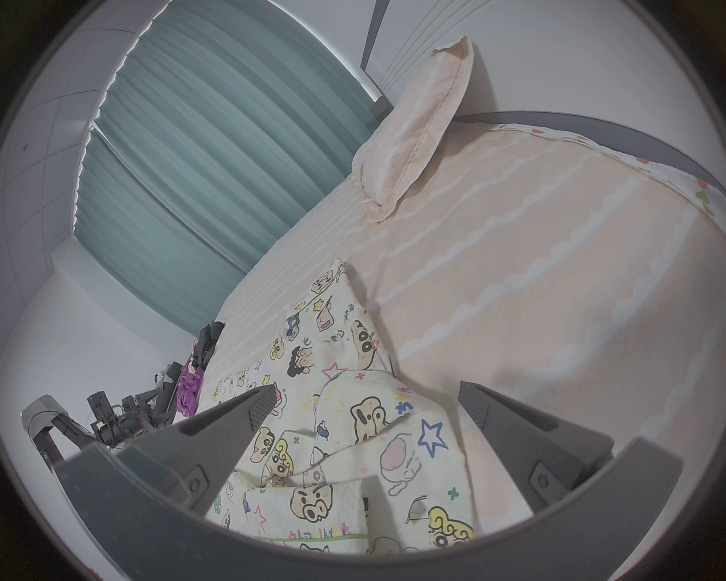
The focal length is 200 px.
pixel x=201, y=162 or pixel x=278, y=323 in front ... Pixel x=278, y=323.
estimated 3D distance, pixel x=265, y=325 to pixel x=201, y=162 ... 62.3 inches.
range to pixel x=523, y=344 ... 4.5 inches.
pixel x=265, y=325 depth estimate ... 18.2 inches.
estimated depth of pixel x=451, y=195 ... 10.8 inches.
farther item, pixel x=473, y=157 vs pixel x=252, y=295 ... Pixel x=252, y=295.
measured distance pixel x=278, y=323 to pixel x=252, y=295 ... 19.7 inches.
